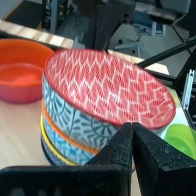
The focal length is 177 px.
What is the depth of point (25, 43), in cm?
29.2
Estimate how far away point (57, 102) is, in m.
0.12
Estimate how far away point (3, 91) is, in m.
0.25
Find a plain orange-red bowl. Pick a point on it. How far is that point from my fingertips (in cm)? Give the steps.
Where the fingertips would meet: pixel (131, 130), depth ≈ 11.0 cm
Plain orange-red bowl: pixel (16, 67), depth ≈ 30.0 cm
Ahead = object depth − fingertip depth = 30.0 − 11.0 = 19.0 cm
Right of the fingertips ≈ -17.9 cm
Down from the fingertips ≈ -7.4 cm
Straight-line distance = √(ahead² + right² + down²) = √(19.0² + (-17.9)² + (-7.4)²) = 27.1 cm
